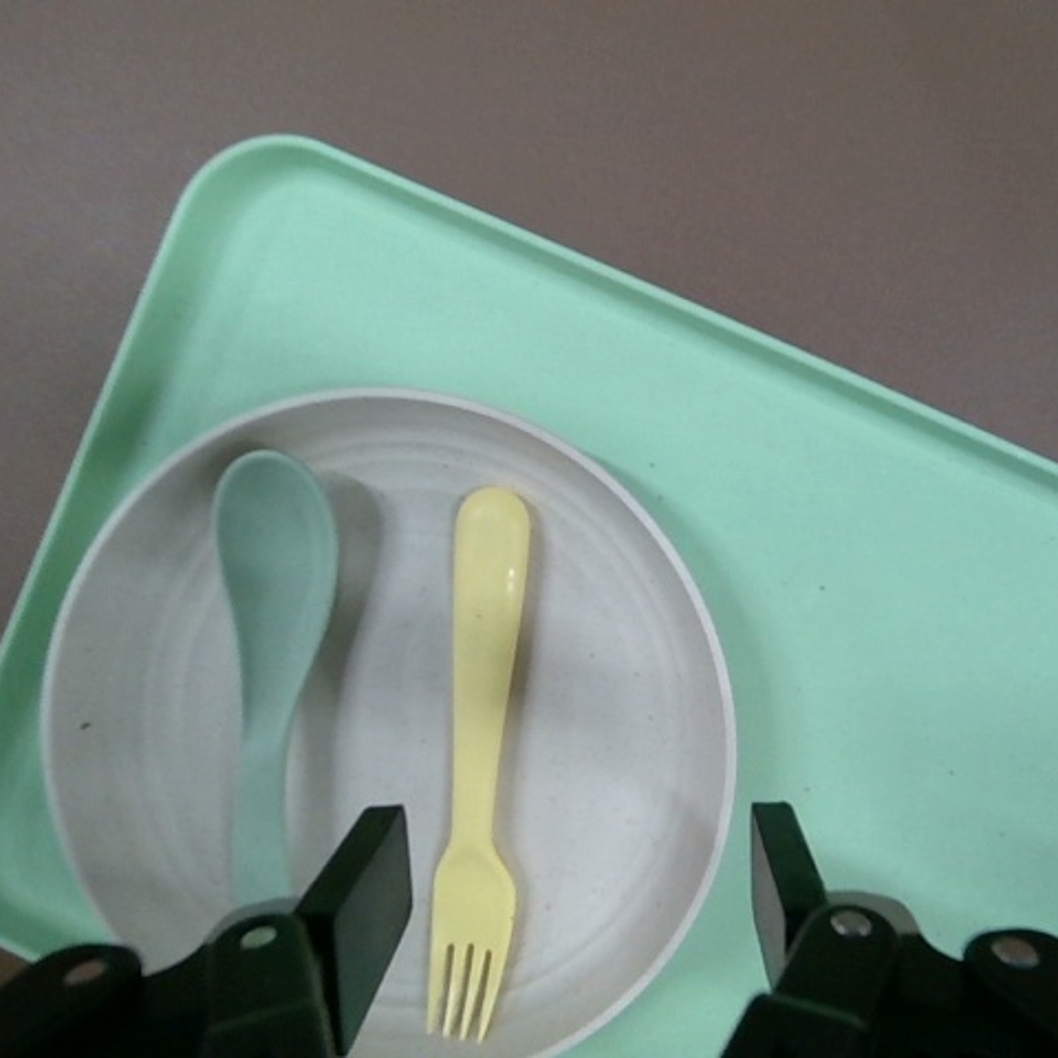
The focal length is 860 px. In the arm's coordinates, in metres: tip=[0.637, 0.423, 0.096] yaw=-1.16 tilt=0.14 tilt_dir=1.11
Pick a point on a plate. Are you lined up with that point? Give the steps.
Plate: pixel (618, 748)
Spot straight below the gripper: (624, 731)
Error right in the image ~ -0.001 m
Error up in the image ~ -0.005 m
Image right, in the arm's axes = (cos(yaw), sin(yaw)) = (cos(-1.16), sin(-1.16)) = (0.399, -0.917)
Image up, in the arm's axes = (-sin(yaw), cos(yaw)) = (0.917, 0.399)
Move = error right * image right + error up * image up = -0.001 * (0.399, -0.917) + (-0.005) * (0.917, 0.399) = (-0.005, -0.001) m
Goal = tip + move = (0.637, 0.423) + (-0.005, -0.001) = (0.632, 0.422) m
Length of the move = sqrt((-0.005)**2 + (-0.001)**2) = 0.005 m
Lined up (within 0.02 m)? 0.005 < 0.02, so yes
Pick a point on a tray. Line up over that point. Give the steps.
Tray: pixel (1034, 704)
Spot straight below the gripper: (624, 731)
Error right in the image ~ 0.120 m
Error up in the image ~ 0.008 m
Image right, in the arm's axes = (cos(yaw), sin(yaw)) = (cos(-1.16), sin(-1.16)) = (0.399, -0.917)
Image up, in the arm's axes = (-sin(yaw), cos(yaw)) = (0.917, 0.399)
Move = error right * image right + error up * image up = 0.120 * (0.399, -0.917) + 0.008 * (0.917, 0.399) = (0.055, -0.107) m
Goal = tip + move = (0.637, 0.423) + (0.055, -0.107) = (0.692, 0.316) m
Length of the move = sqrt(0.055**2 + (-0.107)**2) = 0.120 m
Lined up before the move (within 0.02 m)? 0.120 >= 0.02, so no
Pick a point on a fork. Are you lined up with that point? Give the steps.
Fork: pixel (477, 893)
Spot straight below the gripper: (624, 731)
Error right in the image ~ -0.044 m
Error up in the image ~ -0.048 m
Image right, in the arm's axes = (cos(yaw), sin(yaw)) = (cos(-1.16), sin(-1.16)) = (0.399, -0.917)
Image up, in the arm's axes = (-sin(yaw), cos(yaw)) = (0.917, 0.399)
Move = error right * image right + error up * image up = -0.044 * (0.399, -0.917) + (-0.048) * (0.917, 0.399) = (-0.062, 0.021) m
Goal = tip + move = (0.637, 0.423) + (-0.062, 0.021) = (0.575, 0.444) m
Length of the move = sqrt((-0.062)**2 + 0.021**2) = 0.065 m
Lined up (within 0.02 m)? 0.065 >= 0.02, so no
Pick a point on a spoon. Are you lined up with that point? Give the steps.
Spoon: pixel (274, 523)
Spot straight below the gripper: (624, 731)
Error right in the image ~ -0.096 m
Error up in the image ~ 0.063 m
Image right, in the arm's axes = (cos(yaw), sin(yaw)) = (cos(-1.16), sin(-1.16)) = (0.399, -0.917)
Image up, in the arm's axes = (-sin(yaw), cos(yaw)) = (0.917, 0.399)
Move = error right * image right + error up * image up = -0.096 * (0.399, -0.917) + 0.063 * (0.917, 0.399) = (0.019, 0.113) m
Goal = tip + move = (0.637, 0.423) + (0.019, 0.113) = (0.656, 0.536) m
Length of the move = sqrt(0.019**2 + 0.113**2) = 0.115 m
Lined up (within 0.02 m)? 0.115 >= 0.02, so no
